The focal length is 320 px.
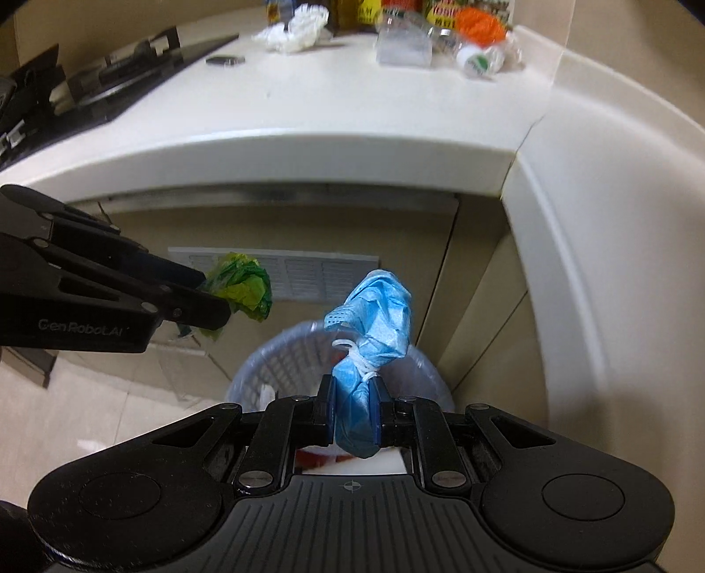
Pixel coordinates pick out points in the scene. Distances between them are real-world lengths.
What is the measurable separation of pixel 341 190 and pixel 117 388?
1.177m

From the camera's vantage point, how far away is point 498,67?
284 millimetres

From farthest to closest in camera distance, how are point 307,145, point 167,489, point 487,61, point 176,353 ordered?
point 176,353, point 487,61, point 307,145, point 167,489

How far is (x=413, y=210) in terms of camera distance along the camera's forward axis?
25.0cm

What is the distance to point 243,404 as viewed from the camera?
34.2 cm

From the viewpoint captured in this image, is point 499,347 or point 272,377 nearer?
point 499,347

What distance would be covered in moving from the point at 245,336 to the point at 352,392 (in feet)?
1.214

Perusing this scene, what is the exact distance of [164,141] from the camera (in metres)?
0.199

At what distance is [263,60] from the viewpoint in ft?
1.022

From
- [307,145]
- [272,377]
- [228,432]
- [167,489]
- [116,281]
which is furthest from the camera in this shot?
[272,377]

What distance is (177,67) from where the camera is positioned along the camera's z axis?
1.140 feet

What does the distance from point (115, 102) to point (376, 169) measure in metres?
0.390

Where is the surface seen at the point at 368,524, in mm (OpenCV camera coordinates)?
(3, 36, 45)

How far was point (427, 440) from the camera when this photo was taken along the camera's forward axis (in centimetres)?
7.2

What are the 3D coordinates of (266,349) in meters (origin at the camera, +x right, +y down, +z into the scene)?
(-0.094, 0.055, 0.369)

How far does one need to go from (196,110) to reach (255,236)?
13.2cm

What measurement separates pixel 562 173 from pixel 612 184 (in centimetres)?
4.8

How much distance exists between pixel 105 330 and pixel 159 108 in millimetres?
285

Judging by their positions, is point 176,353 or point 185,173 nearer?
point 185,173

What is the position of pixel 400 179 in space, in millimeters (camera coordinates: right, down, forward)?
(34, -80, 204)

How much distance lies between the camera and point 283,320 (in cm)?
42.0

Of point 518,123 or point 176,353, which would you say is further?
point 176,353

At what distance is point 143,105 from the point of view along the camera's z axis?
10.57 inches
